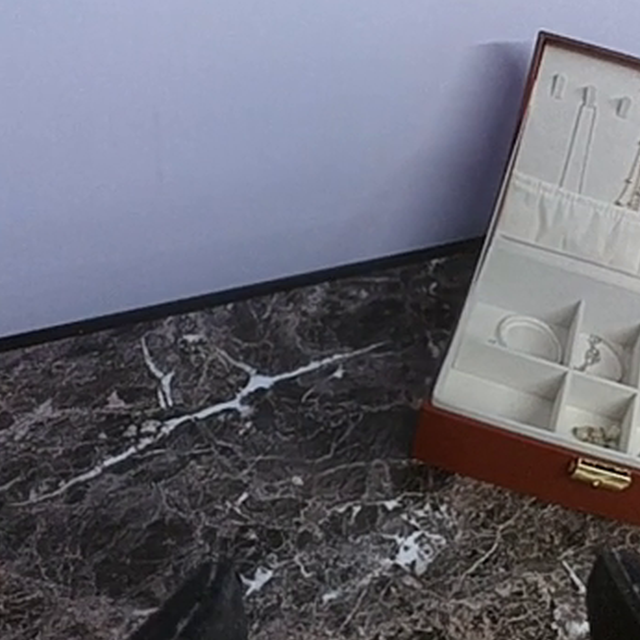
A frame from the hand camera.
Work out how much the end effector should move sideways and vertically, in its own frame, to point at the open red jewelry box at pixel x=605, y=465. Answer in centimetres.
Right: 12 cm, down: 17 cm
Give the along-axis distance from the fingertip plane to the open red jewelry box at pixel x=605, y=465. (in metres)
Approx. 0.21 m
